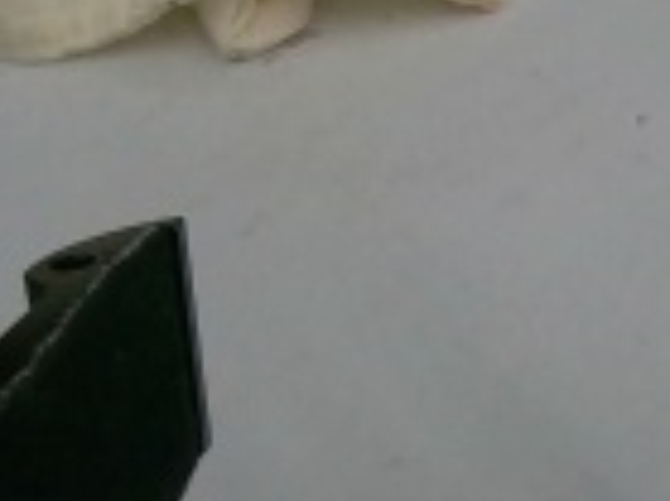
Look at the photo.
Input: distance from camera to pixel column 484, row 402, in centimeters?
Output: 17.3cm
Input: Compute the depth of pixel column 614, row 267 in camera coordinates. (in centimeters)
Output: 18.6cm
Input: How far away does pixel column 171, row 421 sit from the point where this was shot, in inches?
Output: 3.9in
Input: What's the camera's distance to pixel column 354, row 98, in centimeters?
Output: 22.9cm
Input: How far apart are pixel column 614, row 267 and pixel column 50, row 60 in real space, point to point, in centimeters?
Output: 14.3cm
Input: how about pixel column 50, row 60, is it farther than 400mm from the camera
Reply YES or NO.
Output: NO
